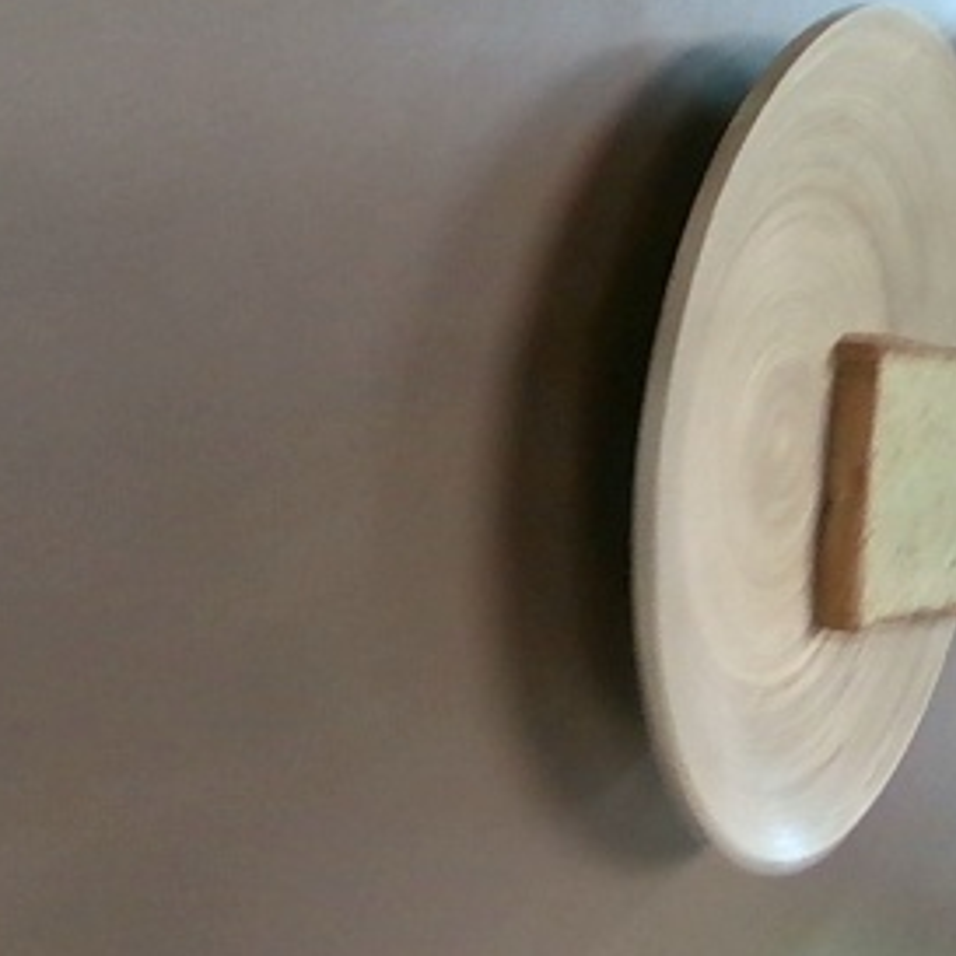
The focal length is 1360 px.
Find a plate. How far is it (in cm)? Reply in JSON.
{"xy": [849, 204], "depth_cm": 48.7}
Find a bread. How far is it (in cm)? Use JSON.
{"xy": [950, 439], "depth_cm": 55.0}
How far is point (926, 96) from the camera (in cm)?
49.1
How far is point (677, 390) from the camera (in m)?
0.369
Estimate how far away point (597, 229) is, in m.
0.407
